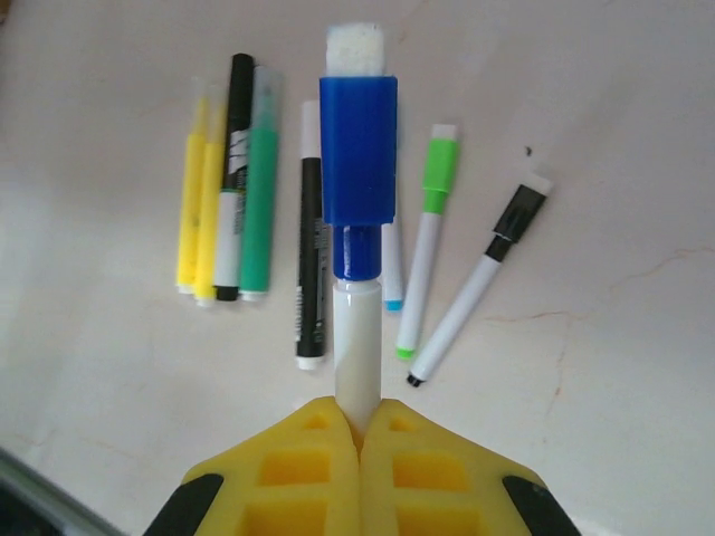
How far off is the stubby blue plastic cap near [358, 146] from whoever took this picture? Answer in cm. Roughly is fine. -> 7 centimetres
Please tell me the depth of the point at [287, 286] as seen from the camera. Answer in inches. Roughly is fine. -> 10 inches
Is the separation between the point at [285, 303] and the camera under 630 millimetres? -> yes
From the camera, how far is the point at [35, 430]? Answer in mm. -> 356 millimetres
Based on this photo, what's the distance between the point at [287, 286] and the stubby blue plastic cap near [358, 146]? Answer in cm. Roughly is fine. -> 19 centimetres
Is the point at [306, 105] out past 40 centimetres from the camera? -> no
